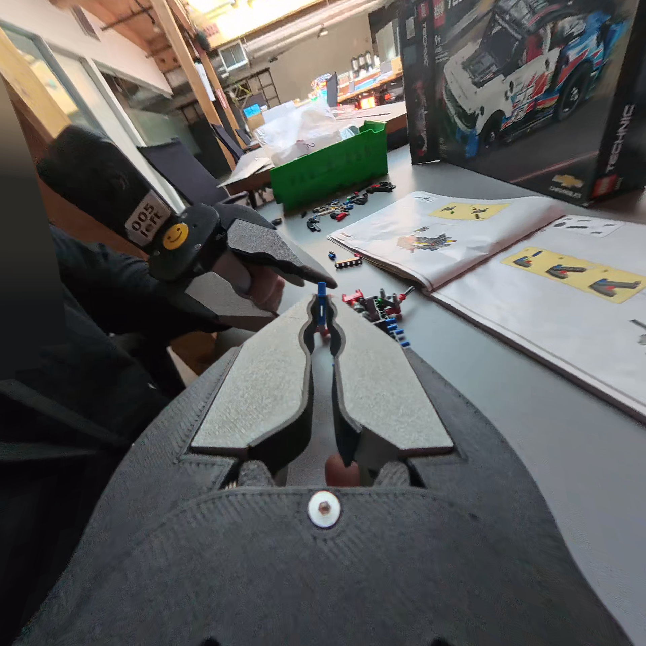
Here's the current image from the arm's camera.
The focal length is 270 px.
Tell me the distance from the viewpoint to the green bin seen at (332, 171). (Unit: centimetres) 63.9
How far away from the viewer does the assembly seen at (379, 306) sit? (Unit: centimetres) 28.6
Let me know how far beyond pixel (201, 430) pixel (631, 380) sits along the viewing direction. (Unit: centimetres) 9.5
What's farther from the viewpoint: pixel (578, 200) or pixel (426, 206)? pixel (426, 206)
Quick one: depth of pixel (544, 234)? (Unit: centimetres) 29.1
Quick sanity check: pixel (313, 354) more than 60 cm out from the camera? no
